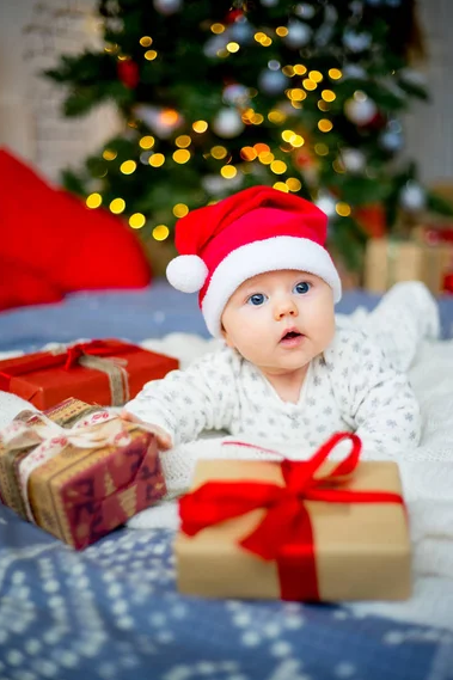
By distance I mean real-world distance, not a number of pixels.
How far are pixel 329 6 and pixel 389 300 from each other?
135cm

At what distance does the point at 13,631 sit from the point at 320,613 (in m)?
0.31

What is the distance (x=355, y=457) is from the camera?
0.72 metres

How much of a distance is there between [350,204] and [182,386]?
162 cm

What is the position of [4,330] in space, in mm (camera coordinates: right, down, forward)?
(-547, -24, 1674)

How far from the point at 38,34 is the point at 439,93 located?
2.01 meters

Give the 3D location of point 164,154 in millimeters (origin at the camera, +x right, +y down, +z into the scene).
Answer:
(-228, -679, 2493)

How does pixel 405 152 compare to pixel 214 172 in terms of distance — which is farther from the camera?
pixel 405 152

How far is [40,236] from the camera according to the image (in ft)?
7.01

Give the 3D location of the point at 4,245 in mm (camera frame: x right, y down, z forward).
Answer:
(-669, -284, 2047)

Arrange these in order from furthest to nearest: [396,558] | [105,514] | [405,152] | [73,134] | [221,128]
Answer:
1. [405,152]
2. [73,134]
3. [221,128]
4. [105,514]
5. [396,558]

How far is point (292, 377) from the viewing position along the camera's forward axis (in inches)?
41.1

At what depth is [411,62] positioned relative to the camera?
3.00 m

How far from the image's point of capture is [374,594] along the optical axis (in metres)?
0.64

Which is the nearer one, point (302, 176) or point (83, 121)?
point (302, 176)

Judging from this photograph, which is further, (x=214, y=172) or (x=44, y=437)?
(x=214, y=172)

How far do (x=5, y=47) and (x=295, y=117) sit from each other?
4.18 ft

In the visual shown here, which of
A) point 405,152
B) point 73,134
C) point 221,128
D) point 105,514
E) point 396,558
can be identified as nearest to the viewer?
point 396,558

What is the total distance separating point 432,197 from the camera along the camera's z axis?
256cm

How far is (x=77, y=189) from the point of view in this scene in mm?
2498

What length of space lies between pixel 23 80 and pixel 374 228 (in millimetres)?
1591

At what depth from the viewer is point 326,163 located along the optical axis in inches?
95.4

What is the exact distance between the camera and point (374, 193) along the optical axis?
2.36m
